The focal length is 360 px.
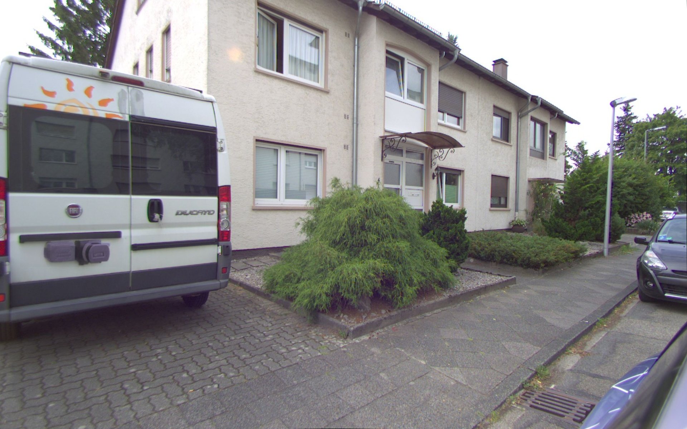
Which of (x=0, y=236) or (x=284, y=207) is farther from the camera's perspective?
(x=284, y=207)

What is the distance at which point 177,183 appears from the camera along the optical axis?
142 inches

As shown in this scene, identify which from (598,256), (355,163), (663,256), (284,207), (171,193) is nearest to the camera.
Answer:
(171,193)

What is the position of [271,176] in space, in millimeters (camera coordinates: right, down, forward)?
(-1491, -725, 7888)

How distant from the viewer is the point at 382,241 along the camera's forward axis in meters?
4.42

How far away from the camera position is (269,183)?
25.8 feet

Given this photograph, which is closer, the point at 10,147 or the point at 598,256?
the point at 10,147

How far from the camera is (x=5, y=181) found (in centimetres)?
280

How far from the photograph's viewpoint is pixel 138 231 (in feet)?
11.2

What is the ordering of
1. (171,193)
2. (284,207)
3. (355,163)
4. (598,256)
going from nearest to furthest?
1. (171,193)
2. (284,207)
3. (355,163)
4. (598,256)

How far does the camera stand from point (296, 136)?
8.02 meters

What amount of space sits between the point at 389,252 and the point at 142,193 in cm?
280

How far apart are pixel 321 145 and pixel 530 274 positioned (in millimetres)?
5294

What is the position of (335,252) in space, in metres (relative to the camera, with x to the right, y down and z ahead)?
(-0.05, 0.48, 4.22)

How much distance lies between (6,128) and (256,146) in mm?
4838

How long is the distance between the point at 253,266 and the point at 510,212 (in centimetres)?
1285

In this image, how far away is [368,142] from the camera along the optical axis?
352 inches

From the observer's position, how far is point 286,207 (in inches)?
311

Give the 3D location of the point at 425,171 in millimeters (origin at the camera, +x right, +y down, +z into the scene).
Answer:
(2528, -1108, 10403)

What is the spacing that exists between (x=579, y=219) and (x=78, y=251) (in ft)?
44.9

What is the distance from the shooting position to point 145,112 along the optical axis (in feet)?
11.3

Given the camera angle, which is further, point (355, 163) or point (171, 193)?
point (355, 163)

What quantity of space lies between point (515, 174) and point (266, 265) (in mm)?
13289
